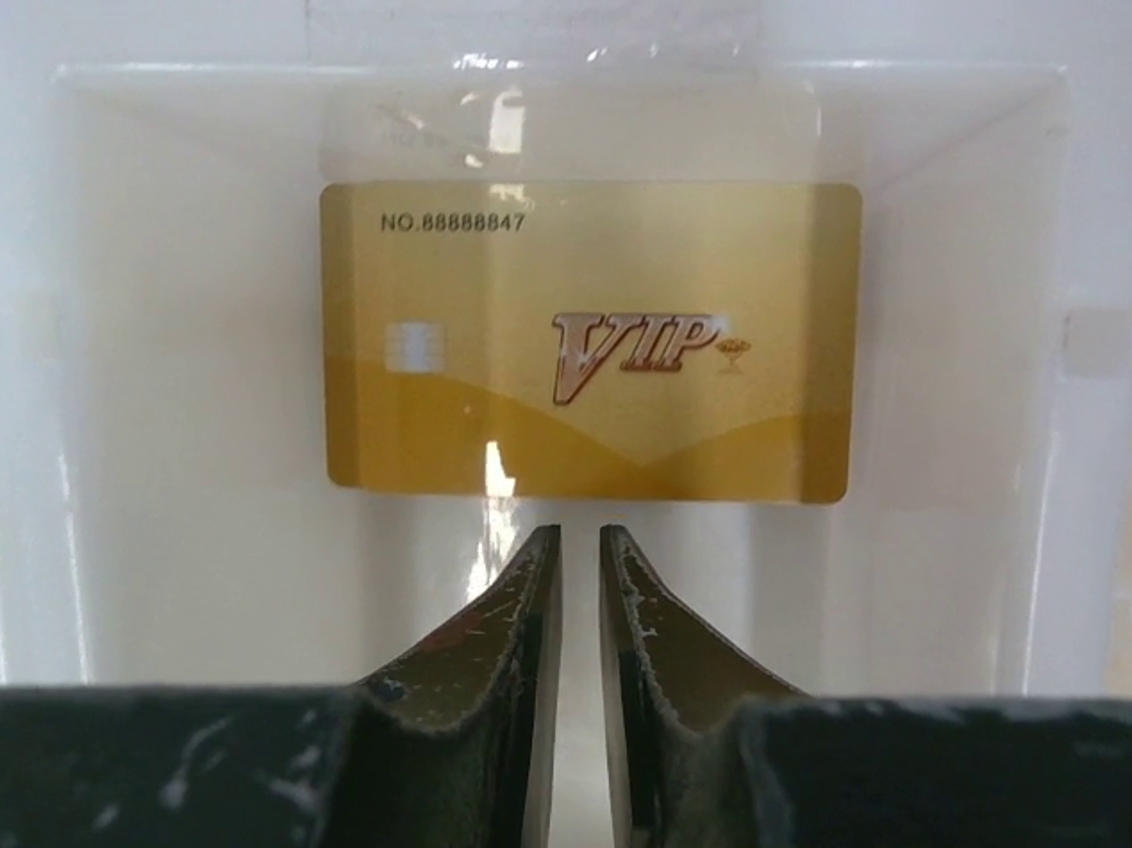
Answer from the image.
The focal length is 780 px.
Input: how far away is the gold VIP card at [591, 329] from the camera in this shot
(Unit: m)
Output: 0.131 m.
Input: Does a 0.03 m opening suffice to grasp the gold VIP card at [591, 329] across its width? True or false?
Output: False.
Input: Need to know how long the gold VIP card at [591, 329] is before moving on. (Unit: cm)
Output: 9.0 cm.
